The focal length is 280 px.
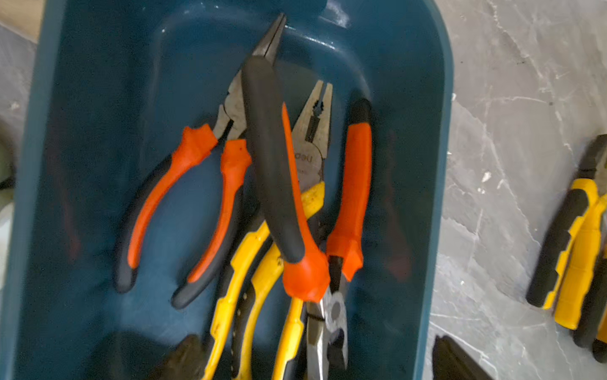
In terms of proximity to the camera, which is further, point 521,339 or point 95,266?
point 521,339

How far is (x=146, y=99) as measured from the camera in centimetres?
15.5

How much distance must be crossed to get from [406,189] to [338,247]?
5.0 centimetres

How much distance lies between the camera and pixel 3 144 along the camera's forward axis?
14.3cm

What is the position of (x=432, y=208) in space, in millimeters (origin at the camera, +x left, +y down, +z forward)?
(-64, 9, 138)

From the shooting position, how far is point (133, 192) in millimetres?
153

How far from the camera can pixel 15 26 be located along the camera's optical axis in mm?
142

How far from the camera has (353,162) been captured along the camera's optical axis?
0.18m

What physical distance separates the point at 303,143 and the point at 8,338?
0.435 ft

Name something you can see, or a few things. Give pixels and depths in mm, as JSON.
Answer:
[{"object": "box", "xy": [439, 165], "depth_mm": 138}]

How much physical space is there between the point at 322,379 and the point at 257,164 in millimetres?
111

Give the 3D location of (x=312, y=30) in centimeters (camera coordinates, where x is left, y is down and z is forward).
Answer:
(-0.6, -9.3, 17.6)

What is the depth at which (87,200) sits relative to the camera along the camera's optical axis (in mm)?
122

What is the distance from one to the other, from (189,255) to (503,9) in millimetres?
304

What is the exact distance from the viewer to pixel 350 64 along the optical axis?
188mm

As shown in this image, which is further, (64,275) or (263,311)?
(263,311)

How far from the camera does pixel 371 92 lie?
189 millimetres

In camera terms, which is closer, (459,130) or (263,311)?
(263,311)
